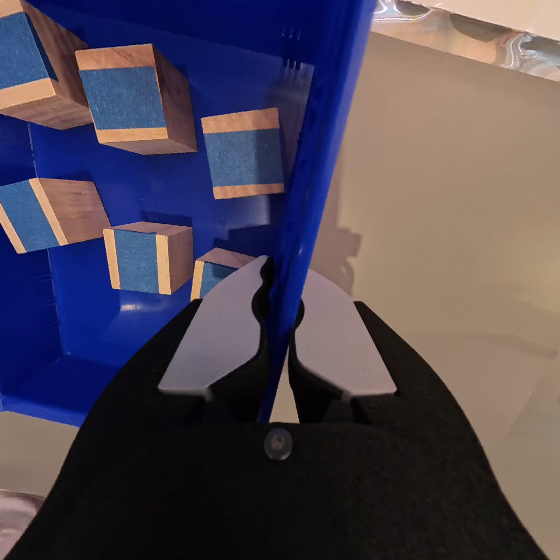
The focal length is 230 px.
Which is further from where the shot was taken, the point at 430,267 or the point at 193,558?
the point at 430,267

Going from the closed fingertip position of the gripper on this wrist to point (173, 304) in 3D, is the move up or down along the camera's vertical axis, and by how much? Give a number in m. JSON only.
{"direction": "down", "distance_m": 0.031}

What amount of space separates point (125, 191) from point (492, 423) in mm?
364

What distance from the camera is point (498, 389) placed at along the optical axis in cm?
20.4

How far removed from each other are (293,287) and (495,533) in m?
0.068

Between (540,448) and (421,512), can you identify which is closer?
(421,512)

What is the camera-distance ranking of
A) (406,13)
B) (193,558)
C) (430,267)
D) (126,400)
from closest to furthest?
(193,558) < (126,400) < (406,13) < (430,267)

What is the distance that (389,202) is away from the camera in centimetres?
16.2

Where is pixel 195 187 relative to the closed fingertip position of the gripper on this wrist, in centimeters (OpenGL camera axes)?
(-5.8, 5.4, -1.9)

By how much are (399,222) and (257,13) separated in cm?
13.9

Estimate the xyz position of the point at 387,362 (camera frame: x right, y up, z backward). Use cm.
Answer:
(3.2, -2.5, -7.1)

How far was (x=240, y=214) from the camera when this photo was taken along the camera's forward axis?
16.5cm

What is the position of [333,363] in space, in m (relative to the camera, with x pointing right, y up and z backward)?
(0.016, -0.025, -0.070)

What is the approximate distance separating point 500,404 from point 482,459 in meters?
0.231

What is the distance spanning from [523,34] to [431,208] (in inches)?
3.70

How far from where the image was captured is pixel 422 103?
142 mm

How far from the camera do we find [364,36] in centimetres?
6.0

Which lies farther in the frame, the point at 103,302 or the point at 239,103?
the point at 103,302

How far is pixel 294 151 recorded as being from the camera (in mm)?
147

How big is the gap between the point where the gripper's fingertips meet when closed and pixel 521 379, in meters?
0.232

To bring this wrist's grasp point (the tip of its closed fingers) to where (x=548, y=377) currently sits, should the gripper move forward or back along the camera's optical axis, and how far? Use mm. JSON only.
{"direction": "forward", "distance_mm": 53}

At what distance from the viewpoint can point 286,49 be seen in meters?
0.126

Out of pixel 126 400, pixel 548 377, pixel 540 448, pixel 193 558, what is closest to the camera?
pixel 193 558

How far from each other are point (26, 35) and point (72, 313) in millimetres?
180

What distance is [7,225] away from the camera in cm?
14.3

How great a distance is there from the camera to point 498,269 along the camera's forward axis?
6.70 inches

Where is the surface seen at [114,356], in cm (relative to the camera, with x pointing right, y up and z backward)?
(-15.1, -7.0, -21.4)
